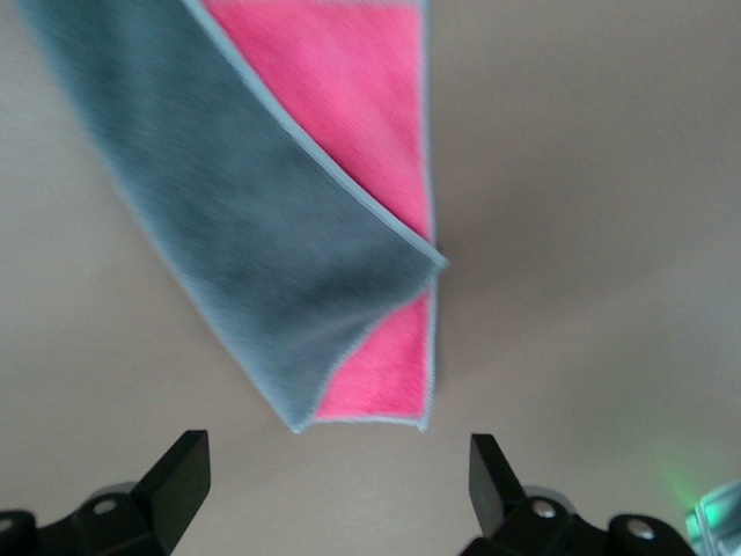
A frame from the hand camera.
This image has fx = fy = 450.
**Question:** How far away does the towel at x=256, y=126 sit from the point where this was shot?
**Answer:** 0.210 metres

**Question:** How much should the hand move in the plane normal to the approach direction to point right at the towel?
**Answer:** 0.044 metres to the left, then 0.126 metres up

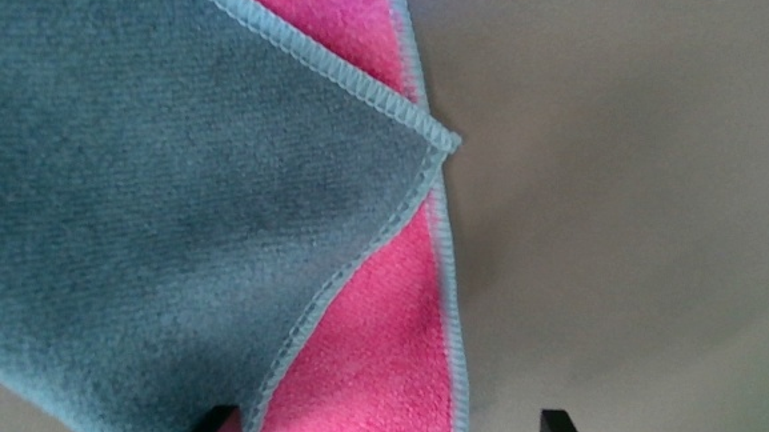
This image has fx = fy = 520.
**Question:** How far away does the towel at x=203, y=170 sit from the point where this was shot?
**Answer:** 0.128 metres

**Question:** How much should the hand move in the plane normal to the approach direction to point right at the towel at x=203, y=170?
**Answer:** 0.046 metres to the left, then 0.079 metres up

